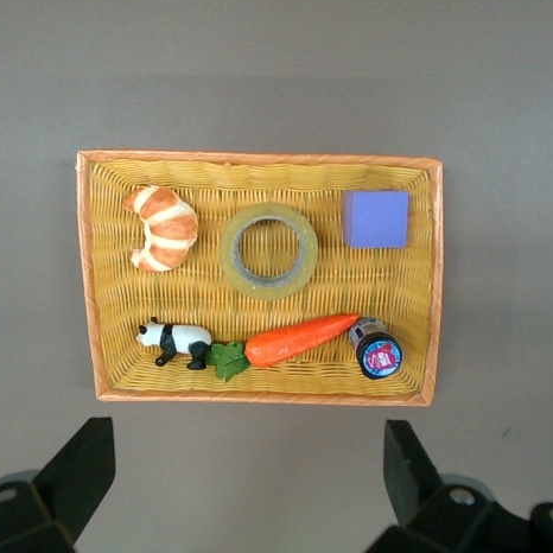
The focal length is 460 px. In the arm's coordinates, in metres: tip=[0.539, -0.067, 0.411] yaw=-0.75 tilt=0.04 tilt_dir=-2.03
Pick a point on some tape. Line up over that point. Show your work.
Tape: at (269, 250)
Where the gripper would land: (265, 286)
Gap right in the picture ≈ 0.006 m
Gap up in the picture ≈ 0.037 m
Picture right, in the arm's axes = (cos(yaw), sin(yaw)) = (cos(-0.75), sin(-0.75)) = (0.732, -0.682)
Picture up, in the arm's axes = (-sin(yaw), cos(yaw)) = (0.682, 0.732)
Move = gap right × picture right + gap up × picture up = 0.006 × (0.732, -0.682) + 0.037 × (0.682, 0.732) = (0.030, 0.023) m
Goal = tip + move = (0.539, -0.067) + (0.030, 0.023) = (0.569, -0.044) m
Length of the move = √(0.030² + 0.023²) = 0.038 m
Lined up already (within 0.02 m)? 0.038 ≥ 0.02, so no
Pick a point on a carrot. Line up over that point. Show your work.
Carrot: at (298, 336)
Where the gripper would land: (265, 286)
Gap right in the picture ≈ 0.037 m
Gap up in the picture ≈ -0.065 m
Picture right, in the arm's axes = (cos(yaw), sin(yaw)) = (cos(-0.75), sin(-0.75)) = (0.732, -0.682)
Picture up, in the arm's axes = (-sin(yaw), cos(yaw)) = (0.682, 0.732)
Move = gap right × picture right + gap up × picture up = 0.037 × (0.732, -0.682) + (-0.065) × (0.682, 0.732) = (-0.017, -0.073) m
Goal = tip + move = (0.539, -0.067) + (-0.017, -0.073) = (0.522, -0.140) m
Length of the move = √((-0.017)² + (-0.073)²) = 0.075 m
Lined up already (within 0.02 m)? 0.075 ≥ 0.02, so no
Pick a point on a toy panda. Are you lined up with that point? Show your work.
Toy panda: at (175, 338)
Where the gripper would land: (265, 286)
Gap right in the picture ≈ -0.111 m
Gap up in the picture ≈ -0.064 m
Picture right, in the arm's axes = (cos(yaw), sin(yaw)) = (cos(-0.75), sin(-0.75)) = (0.732, -0.682)
Picture up, in the arm's axes = (-sin(yaw), cos(yaw)) = (0.682, 0.732)
Move = gap right × picture right + gap up × picture up = -0.111 × (0.732, -0.682) + (-0.064) × (0.682, 0.732) = (-0.125, 0.029) m
Goal = tip + move = (0.539, -0.067) + (-0.125, 0.029) = (0.414, -0.038) m
Length of the move = √((-0.125)² + 0.029²) = 0.128 m
Lined up (within 0.02 m)? 0.128 ≥ 0.02, so no
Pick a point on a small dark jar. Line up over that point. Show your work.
Small dark jar: at (374, 347)
Where the gripper would land: (265, 286)
Gap right in the picture ≈ 0.117 m
Gap up in the picture ≈ -0.064 m
Picture right, in the arm's axes = (cos(yaw), sin(yaw)) = (cos(-0.75), sin(-0.75)) = (0.732, -0.682)
Picture up, in the arm's axes = (-sin(yaw), cos(yaw)) = (0.682, 0.732)
Move = gap right × picture right + gap up × picture up = 0.117 × (0.732, -0.682) + (-0.064) × (0.682, 0.732) = (0.042, -0.127) m
Goal = tip + move = (0.539, -0.067) + (0.042, -0.127) = (0.581, -0.194) m
Length of the move = √(0.042² + (-0.127)²) = 0.134 m
Lined up already (within 0.02 m)? 0.134 ≥ 0.02, so no
